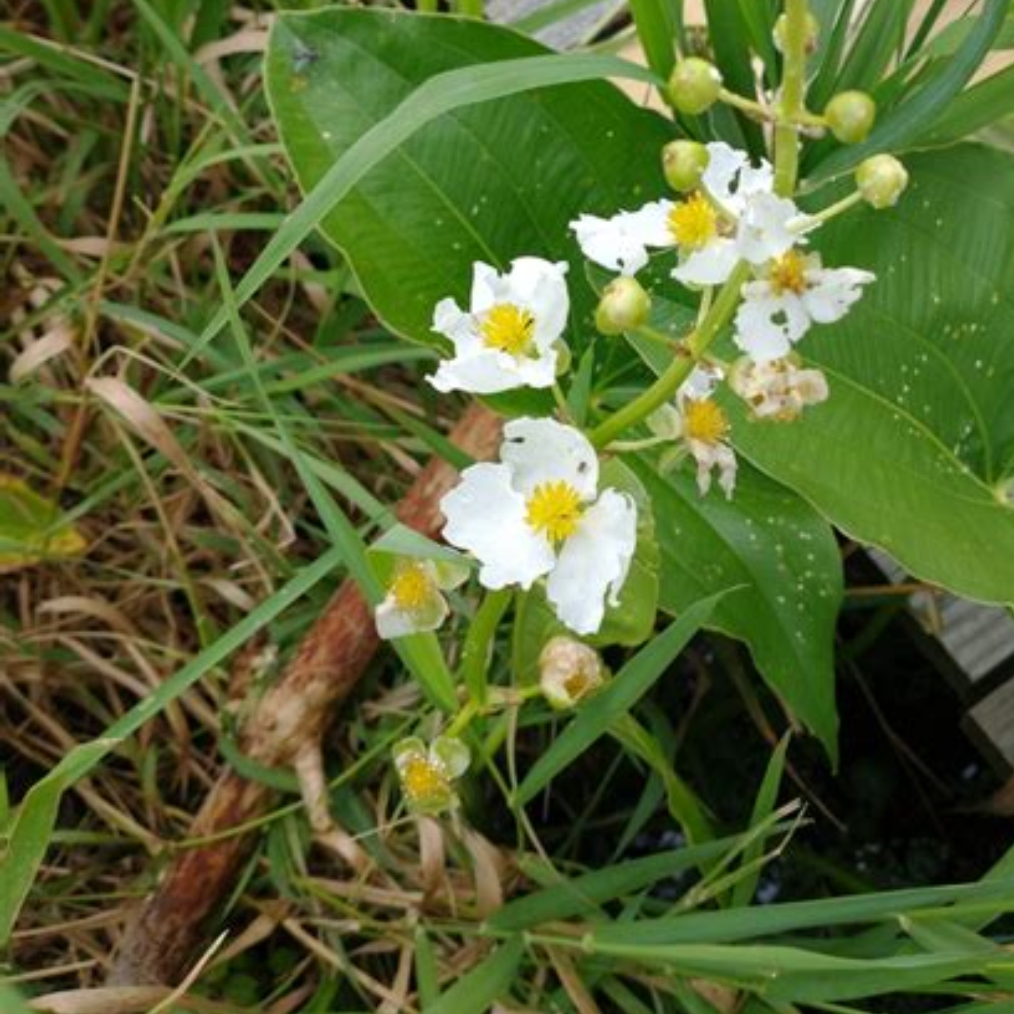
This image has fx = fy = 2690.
From end to end, how long is the white flower petal at pixel (595, 562)?
Answer:
0.053 metres
So how far away from us is the white flower at pixel (545, 520) in this picture?
Answer:
0.969 metres
Give me the width of the white flower at pixel (545, 520), please.
Answer:
0.065 metres
